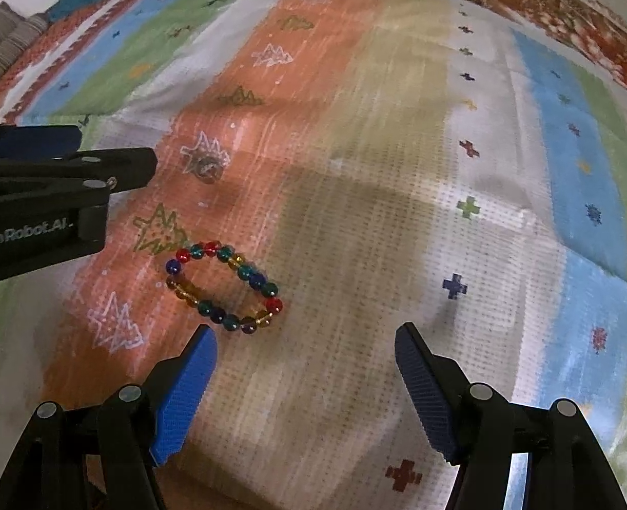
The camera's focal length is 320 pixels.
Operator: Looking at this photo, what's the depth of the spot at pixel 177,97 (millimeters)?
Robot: Somewhere near 237 millimeters.
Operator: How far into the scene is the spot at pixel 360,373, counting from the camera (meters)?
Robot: Roughly 0.163 meters from the viewpoint.
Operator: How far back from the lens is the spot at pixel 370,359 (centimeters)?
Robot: Close to 16.6 centimeters.
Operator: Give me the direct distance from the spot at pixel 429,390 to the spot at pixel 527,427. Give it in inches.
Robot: That's roughly 1.3 inches.
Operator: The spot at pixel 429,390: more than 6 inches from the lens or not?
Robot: no
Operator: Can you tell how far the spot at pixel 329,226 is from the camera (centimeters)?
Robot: Estimated at 19.5 centimeters.
